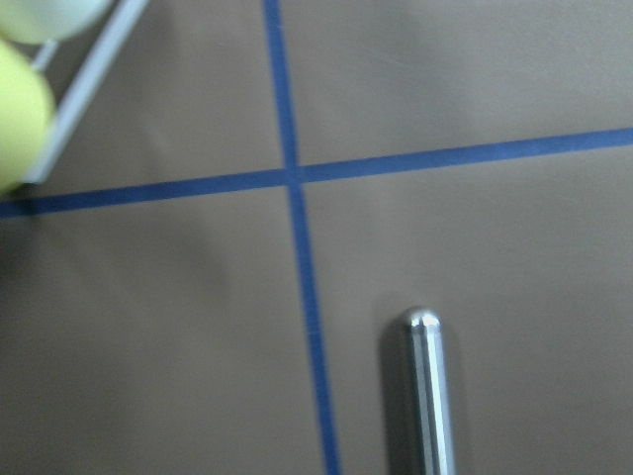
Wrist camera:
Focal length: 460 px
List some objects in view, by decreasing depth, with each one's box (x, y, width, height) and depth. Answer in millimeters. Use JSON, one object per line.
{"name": "silver metal rod", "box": [405, 308, 51, 167], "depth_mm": 265}
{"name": "silver metal rod", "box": [22, 0, 127, 183], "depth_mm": 264}
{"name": "yellow ball", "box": [0, 40, 54, 152], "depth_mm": 180}

